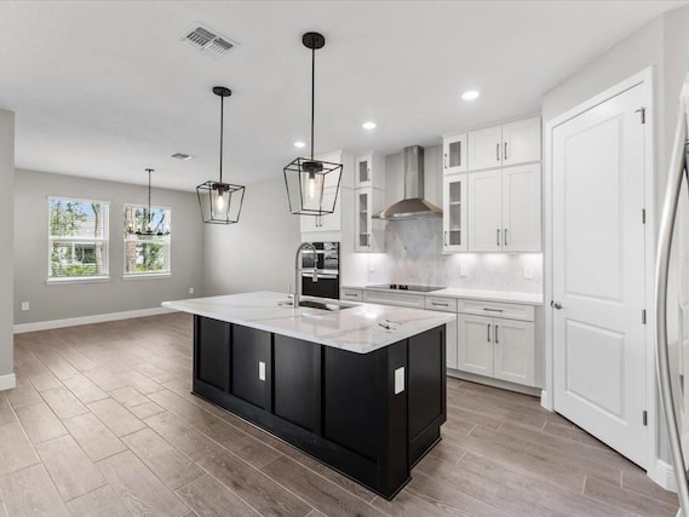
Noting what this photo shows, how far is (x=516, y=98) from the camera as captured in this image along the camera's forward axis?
10.0 ft

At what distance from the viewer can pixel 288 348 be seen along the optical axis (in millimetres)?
2473

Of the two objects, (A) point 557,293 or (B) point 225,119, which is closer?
(A) point 557,293

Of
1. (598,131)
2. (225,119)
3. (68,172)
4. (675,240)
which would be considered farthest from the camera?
(68,172)

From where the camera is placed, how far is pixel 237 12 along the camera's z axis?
2041 millimetres

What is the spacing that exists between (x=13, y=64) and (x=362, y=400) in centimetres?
342

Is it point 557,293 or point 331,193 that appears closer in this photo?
point 557,293

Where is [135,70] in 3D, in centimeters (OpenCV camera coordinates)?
(-157, -141, 273)

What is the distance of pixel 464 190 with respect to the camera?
3.84 m

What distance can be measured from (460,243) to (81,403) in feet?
13.0

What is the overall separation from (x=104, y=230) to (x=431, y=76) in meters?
6.75

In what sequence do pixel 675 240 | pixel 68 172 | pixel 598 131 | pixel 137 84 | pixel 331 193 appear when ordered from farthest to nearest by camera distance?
pixel 68 172 → pixel 331 193 → pixel 137 84 → pixel 598 131 → pixel 675 240

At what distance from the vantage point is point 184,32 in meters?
2.24

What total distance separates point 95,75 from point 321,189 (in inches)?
83.7

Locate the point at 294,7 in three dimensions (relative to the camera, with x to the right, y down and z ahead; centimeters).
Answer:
(-27, -140, 199)

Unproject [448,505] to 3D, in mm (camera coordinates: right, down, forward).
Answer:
(552, 1302, 1838)

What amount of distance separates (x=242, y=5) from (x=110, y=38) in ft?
3.23

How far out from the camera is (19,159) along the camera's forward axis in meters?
5.35

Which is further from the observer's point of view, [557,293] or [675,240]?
[557,293]

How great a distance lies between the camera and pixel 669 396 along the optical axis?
2.66 ft

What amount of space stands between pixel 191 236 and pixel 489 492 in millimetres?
7793

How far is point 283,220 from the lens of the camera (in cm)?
662

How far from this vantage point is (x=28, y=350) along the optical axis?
4.96 metres
